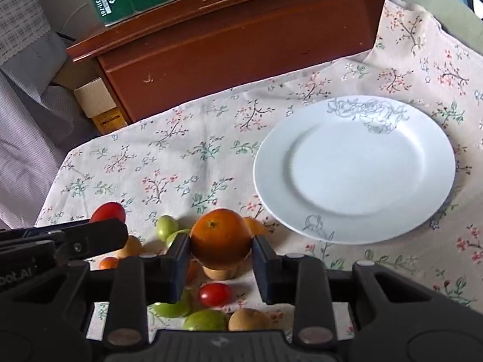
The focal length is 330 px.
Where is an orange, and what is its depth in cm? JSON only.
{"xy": [219, 238], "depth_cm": 13.6}
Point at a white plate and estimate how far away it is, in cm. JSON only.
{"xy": [350, 169], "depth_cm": 30.0}
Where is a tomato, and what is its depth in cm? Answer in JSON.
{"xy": [212, 294], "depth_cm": 24.1}
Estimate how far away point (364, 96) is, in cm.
35.6
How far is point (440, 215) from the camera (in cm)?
22.5
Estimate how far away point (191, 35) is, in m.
0.417
